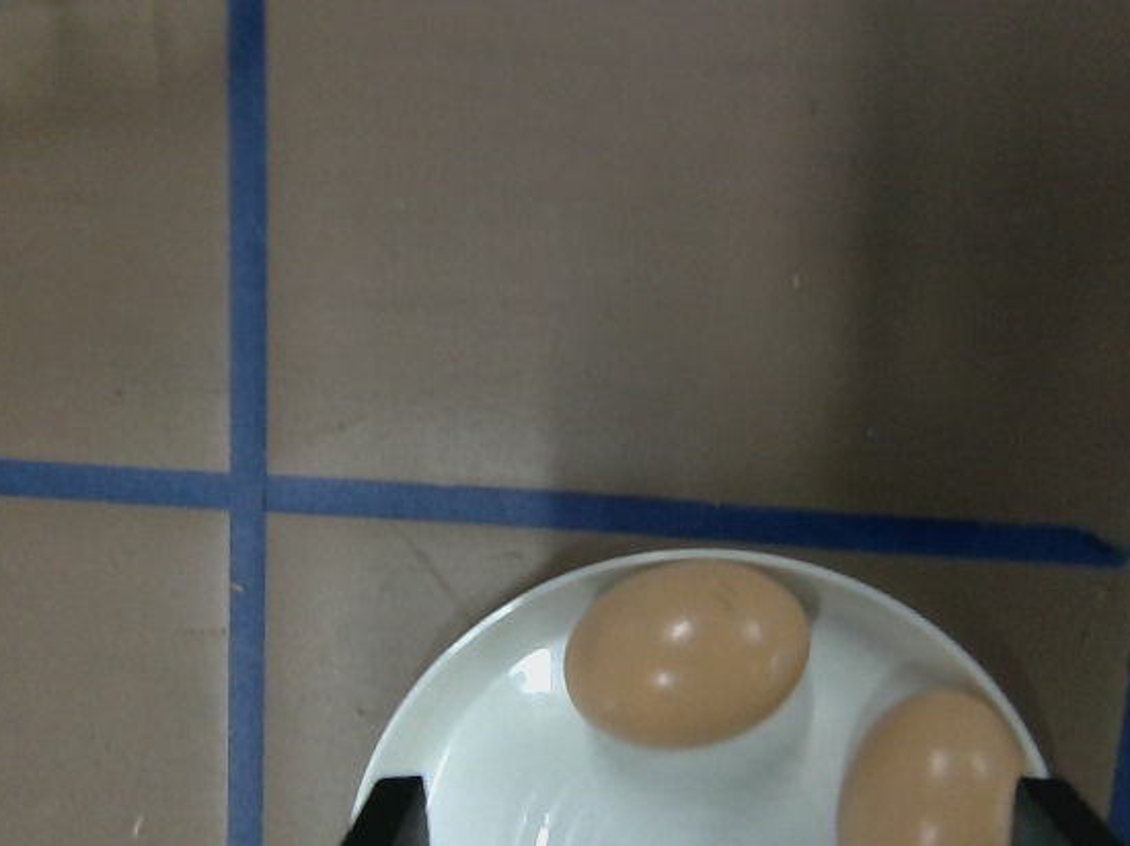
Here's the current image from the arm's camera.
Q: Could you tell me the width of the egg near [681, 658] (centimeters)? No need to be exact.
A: 6 cm
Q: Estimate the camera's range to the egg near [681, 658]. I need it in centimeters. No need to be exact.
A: 22 cm
